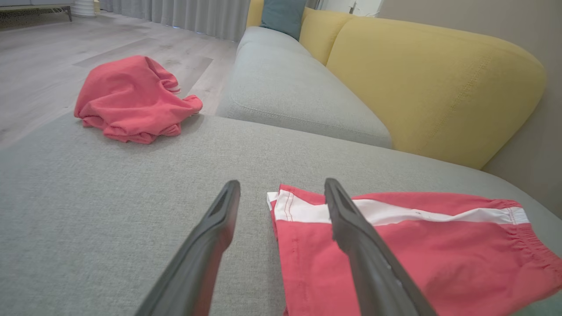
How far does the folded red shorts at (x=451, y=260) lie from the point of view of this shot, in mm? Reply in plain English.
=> Along the camera's viewing axis, the folded red shorts at (x=451, y=260) is 215 mm out.
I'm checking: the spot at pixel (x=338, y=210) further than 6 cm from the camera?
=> yes
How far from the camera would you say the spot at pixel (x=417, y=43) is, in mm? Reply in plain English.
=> The camera sees the spot at pixel (x=417, y=43) at a depth of 732 mm.
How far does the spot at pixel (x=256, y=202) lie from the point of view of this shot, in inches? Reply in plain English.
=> The camera is separated from the spot at pixel (x=256, y=202) by 9.7 in.
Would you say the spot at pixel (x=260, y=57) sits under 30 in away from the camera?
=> no
